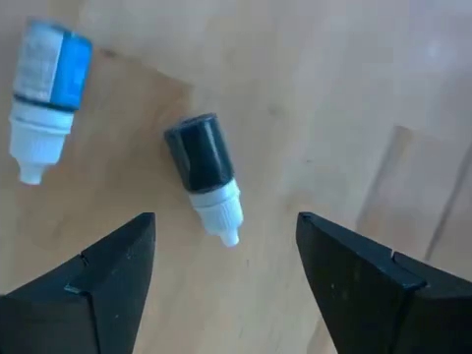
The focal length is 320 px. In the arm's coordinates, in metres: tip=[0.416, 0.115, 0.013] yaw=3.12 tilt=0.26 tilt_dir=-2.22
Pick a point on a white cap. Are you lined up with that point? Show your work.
White cap: at (217, 208)
Spot straight below the gripper: (231, 226)
Error right in the image ≈ -0.005 m
Error up in the image ≈ 0.007 m
Image right, in the arm's axes = (cos(yaw), sin(yaw)) = (cos(3.12), sin(3.12)) = (-1.000, 0.022)
Image up, in the arm's axes = (-sin(yaw), cos(yaw)) = (-0.022, -1.000)
Move = error right × image right + error up × image up = -0.005 × (-1.000, 0.022) + 0.007 × (-0.022, -1.000) = (0.005, -0.007) m
Target = tip + move = (0.416, 0.115) + (0.005, -0.007) = (0.421, 0.108) m
Distance to move = √(0.005² + (-0.007)²) = 0.009 m
Lined up (within 0.02 m)? 0.009 < 0.02, so yes
